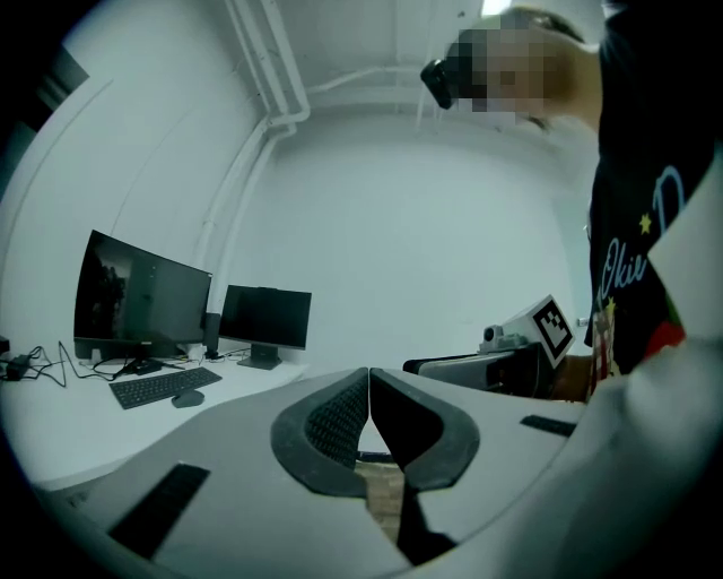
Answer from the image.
Please compare the point at column 341, row 196 and the point at column 355, row 336 and say which is nearer to the camera.

point at column 355, row 336

Compute the depth of the point at column 267, row 279 in camera coordinates. (Unit: m)

1.16

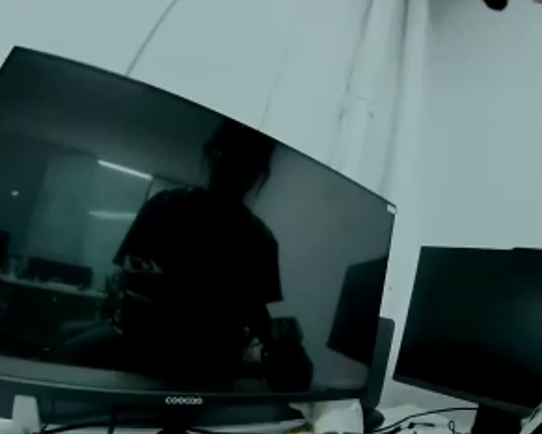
Please compare the point at column 332, row 382 and the point at column 392, row 133 and say which is nearer to the camera.

point at column 332, row 382

Compute the depth of the point at column 393, row 151 in camera coordinates. (Unit: m)

0.86

